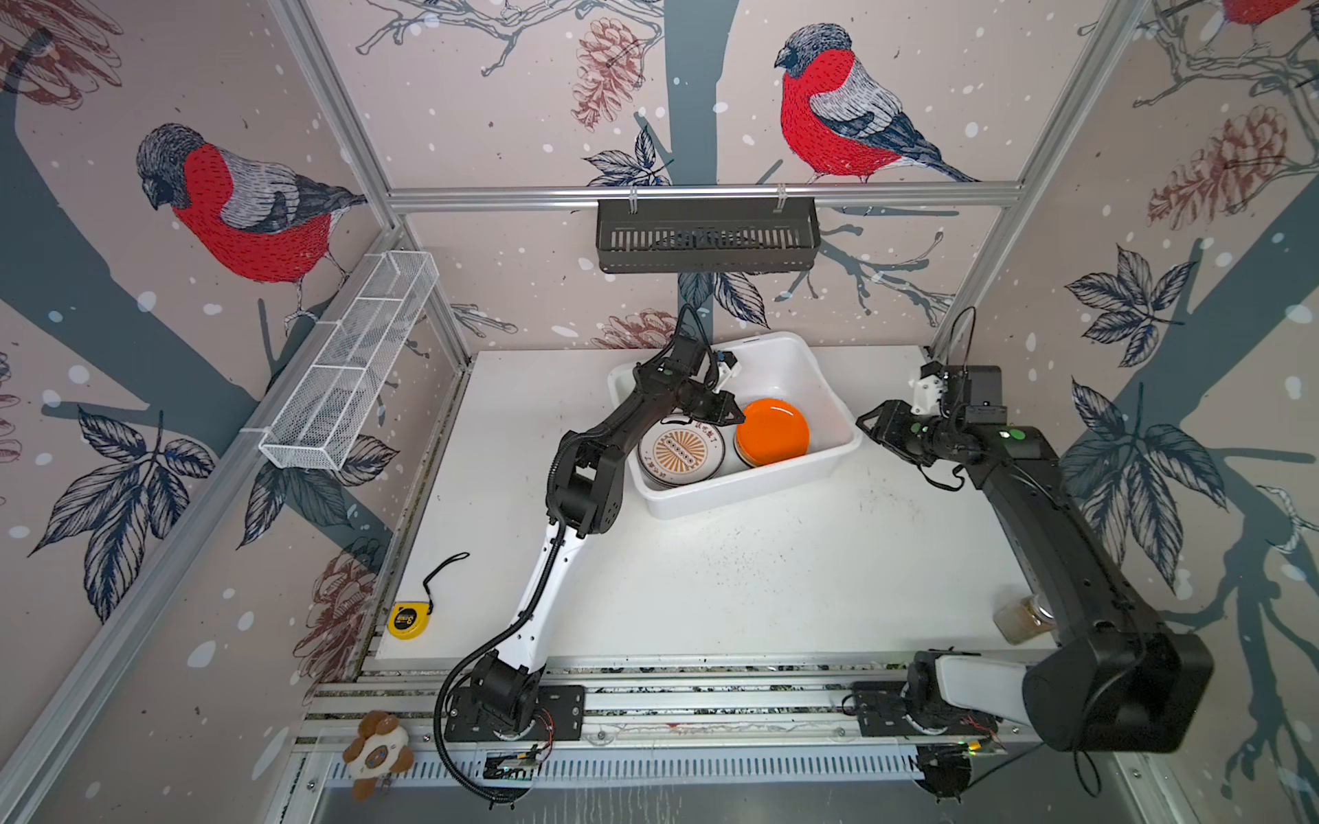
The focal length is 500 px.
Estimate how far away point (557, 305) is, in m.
1.165
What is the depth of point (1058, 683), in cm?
42.2
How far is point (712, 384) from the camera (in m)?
0.929
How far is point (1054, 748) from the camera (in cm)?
42.8
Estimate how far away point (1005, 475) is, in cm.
52.2
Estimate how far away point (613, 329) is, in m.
1.228
